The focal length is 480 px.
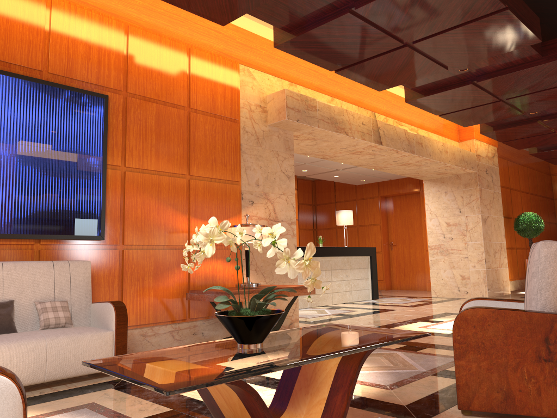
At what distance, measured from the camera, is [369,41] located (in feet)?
17.6

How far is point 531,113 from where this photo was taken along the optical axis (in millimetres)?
8593

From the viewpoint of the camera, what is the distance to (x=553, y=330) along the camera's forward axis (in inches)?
100

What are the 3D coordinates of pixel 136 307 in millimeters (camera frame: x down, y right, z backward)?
(1183, -1433, -4856)

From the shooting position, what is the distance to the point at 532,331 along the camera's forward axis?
2587 mm

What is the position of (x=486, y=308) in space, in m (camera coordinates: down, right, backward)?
(0.67, 1.16, -2.69)

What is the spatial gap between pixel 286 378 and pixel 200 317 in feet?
10.00

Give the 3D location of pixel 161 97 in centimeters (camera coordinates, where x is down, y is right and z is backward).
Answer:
(-103, -130, -538)

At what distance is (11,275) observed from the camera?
12.6 ft

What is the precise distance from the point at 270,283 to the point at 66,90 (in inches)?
132

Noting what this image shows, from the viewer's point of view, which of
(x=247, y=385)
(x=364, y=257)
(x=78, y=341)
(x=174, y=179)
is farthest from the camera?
(x=364, y=257)

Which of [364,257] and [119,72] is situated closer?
[119,72]

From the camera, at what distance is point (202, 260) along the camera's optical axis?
2.21 m

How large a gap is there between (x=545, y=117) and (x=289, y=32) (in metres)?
5.85

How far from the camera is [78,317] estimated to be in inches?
161

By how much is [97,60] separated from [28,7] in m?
0.75

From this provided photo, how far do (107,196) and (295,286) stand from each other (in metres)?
2.21

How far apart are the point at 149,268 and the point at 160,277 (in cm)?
16

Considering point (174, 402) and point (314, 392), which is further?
point (174, 402)

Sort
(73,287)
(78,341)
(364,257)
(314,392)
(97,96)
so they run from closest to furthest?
(314,392) < (78,341) < (73,287) < (97,96) < (364,257)

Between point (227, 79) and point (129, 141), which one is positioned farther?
point (227, 79)

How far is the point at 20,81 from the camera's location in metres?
4.28

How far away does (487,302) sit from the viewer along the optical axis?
3252 millimetres
